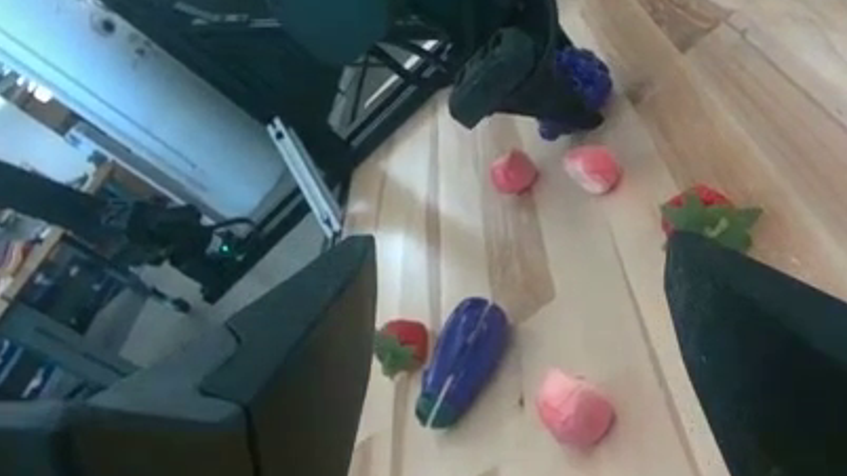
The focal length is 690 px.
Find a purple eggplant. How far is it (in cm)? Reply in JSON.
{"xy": [477, 333], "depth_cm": 37.0}
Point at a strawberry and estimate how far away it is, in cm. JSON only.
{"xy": [401, 338], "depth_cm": 43.1}
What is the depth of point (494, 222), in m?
0.484
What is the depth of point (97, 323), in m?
3.555
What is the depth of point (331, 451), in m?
0.081
